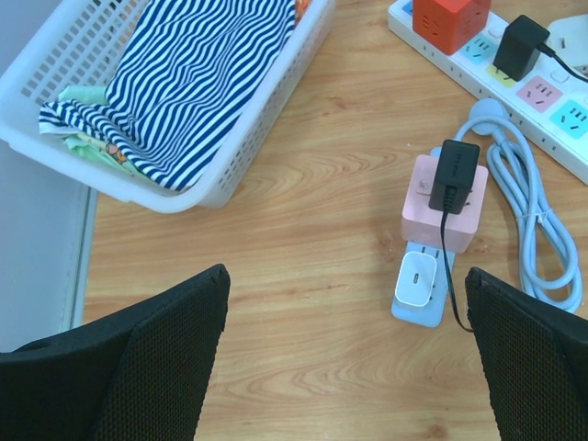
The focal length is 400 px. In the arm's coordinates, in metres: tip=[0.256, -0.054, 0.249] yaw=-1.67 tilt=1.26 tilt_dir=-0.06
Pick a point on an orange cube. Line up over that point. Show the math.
Orange cube: pixel (449, 20)
Going straight down, the gripper lands at: (378, 340)
Offset right in the picture ≈ 0.076 m
Offset up in the picture ≈ 0.290 m
Picture right, in the arm's axes = (cos(yaw), sin(yaw)) = (cos(-1.67), sin(-1.67)) = (-0.099, -0.995)
Picture up, in the arm's axes = (-sin(yaw), cos(yaw)) = (0.995, -0.099)
Move = offset right × picture right + offset up × picture up = 0.076 × (-0.099, -0.995) + 0.290 × (0.995, -0.099) = (0.281, -0.104) m
New position = tip + move = (0.256, -0.054) + (0.281, -0.104) = (0.537, -0.158) m
Distance to move = √(0.281² + (-0.104)²) = 0.300 m
Lined up already (within 0.02 m)? 0.300 ≥ 0.02, so no
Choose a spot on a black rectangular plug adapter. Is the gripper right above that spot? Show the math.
Black rectangular plug adapter: pixel (460, 153)
Going straight down, the gripper lands at: (378, 340)
Offset right in the picture ≈ 0.064 m
Offset up in the picture ≈ 0.110 m
Picture right, in the arm's axes = (cos(yaw), sin(yaw)) = (cos(-1.67), sin(-1.67)) = (-0.099, -0.995)
Picture up, in the arm's axes = (-sin(yaw), cos(yaw)) = (0.995, -0.099)
Move = offset right × picture right + offset up × picture up = 0.064 × (-0.099, -0.995) + 0.110 × (0.995, -0.099) = (0.103, -0.075) m
New position = tip + move = (0.256, -0.054) + (0.103, -0.075) = (0.359, -0.129) m
Distance to move = √(0.103² + (-0.075)²) = 0.127 m
Lined up (within 0.02 m)? 0.127 ≥ 0.02, so no
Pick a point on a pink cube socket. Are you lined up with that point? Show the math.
Pink cube socket: pixel (422, 218)
Going straight down, the gripper lands at: (378, 340)
Offset right in the picture ≈ 0.040 m
Offset up in the picture ≈ 0.084 m
Picture right, in the arm's axes = (cos(yaw), sin(yaw)) = (cos(-1.67), sin(-1.67)) = (-0.099, -0.995)
Picture up, in the arm's axes = (-sin(yaw), cos(yaw)) = (0.995, -0.099)
Move = offset right × picture right + offset up × picture up = 0.040 × (-0.099, -0.995) + 0.084 × (0.995, -0.099) = (0.080, -0.048) m
New position = tip + move = (0.256, -0.054) + (0.080, -0.048) = (0.336, -0.102) m
Distance to move = √(0.080² + (-0.048)²) = 0.093 m
Lined up (within 0.02 m)? 0.093 ≥ 0.02, so no
